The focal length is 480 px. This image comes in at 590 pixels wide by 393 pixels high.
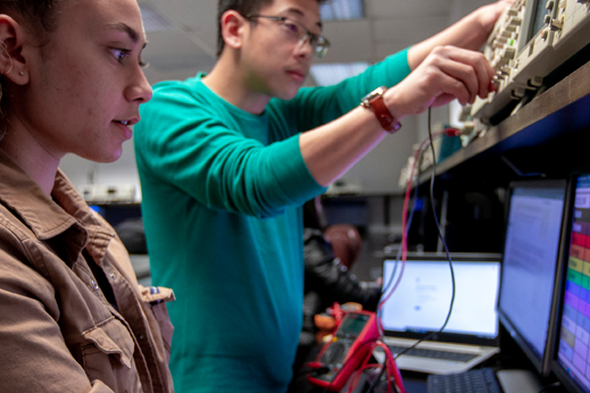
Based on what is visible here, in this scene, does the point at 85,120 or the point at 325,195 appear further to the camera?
the point at 325,195

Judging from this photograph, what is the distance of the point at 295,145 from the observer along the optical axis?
915mm

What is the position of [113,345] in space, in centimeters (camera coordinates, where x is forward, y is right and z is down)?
(64, -24, 20)

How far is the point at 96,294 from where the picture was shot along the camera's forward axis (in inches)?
26.9

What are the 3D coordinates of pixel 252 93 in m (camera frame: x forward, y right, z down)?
(1.34, -0.11, -0.28)

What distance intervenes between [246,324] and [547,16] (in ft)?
2.89

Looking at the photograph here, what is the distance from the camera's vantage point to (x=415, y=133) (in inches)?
253

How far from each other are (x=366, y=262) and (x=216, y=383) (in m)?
5.19

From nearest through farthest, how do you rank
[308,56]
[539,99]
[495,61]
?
[539,99] < [495,61] < [308,56]

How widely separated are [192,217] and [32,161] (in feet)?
1.61

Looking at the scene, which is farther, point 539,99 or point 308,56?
point 308,56

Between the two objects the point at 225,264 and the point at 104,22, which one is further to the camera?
the point at 225,264

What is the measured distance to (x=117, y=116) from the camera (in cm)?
74

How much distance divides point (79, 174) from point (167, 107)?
734 cm

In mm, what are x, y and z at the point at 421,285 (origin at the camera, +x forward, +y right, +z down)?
(1535, 416, 295)

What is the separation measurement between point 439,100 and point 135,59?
0.56 metres

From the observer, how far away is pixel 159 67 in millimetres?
5496

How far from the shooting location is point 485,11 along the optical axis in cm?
119

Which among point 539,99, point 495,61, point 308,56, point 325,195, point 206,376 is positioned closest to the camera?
point 539,99

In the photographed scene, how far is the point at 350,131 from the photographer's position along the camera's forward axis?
89 centimetres

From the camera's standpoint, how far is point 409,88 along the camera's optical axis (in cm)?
86

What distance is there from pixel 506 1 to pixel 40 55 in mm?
1028

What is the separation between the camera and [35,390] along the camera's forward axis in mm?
486
